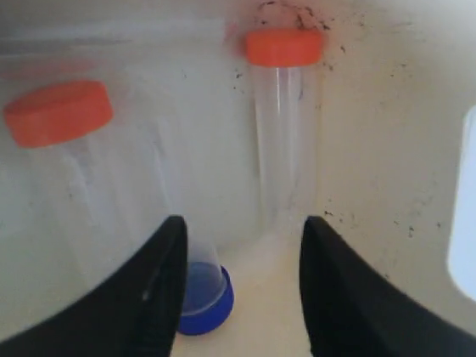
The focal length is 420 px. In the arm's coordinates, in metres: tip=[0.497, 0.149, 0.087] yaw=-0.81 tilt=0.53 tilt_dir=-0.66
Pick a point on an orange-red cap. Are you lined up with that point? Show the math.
Orange-red cap: pixel (56, 114)
Going straight down, the gripper lands at: (151, 157)
Offset right in the image ≈ -0.039 m
Offset up in the image ≈ 0.029 m
Image right, in the arm's axes = (cos(yaw), sin(yaw)) = (cos(-0.81), sin(-0.81)) = (0.689, -0.724)
Image up, in the arm's axes = (-sin(yaw), cos(yaw)) = (0.724, 0.689)
Move = offset right * image right + offset up * image up = -0.039 * (0.689, -0.724) + 0.029 * (0.724, 0.689) = (-0.006, 0.048) m
Goal = tip + move = (0.497, 0.149) + (-0.006, 0.048) = (0.491, 0.197) m
Length of the move = sqrt((-0.006)^2 + 0.048^2) = 0.048 m
Lined up (within 0.02 m)? 0.048 >= 0.02, so no
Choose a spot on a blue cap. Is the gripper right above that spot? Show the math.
Blue cap: pixel (198, 323)
Going straight down, the gripper lands at: (151, 157)
Offset right in the image ≈ 0.009 m
Offset up in the image ≈ -0.070 m
Image right, in the arm's axes = (cos(yaw), sin(yaw)) = (cos(-0.81), sin(-0.81)) = (0.689, -0.724)
Image up, in the arm's axes = (-sin(yaw), cos(yaw)) = (0.724, 0.689)
Move = offset right * image right + offset up * image up = 0.009 * (0.689, -0.724) + (-0.070) * (0.724, 0.689) = (-0.044, -0.055) m
Goal = tip + move = (0.497, 0.149) + (-0.044, -0.055) = (0.453, 0.094) m
Length of the move = sqrt((-0.044)^2 + (-0.055)^2) = 0.070 m
Lined up (within 0.02 m)? 0.070 >= 0.02, so no
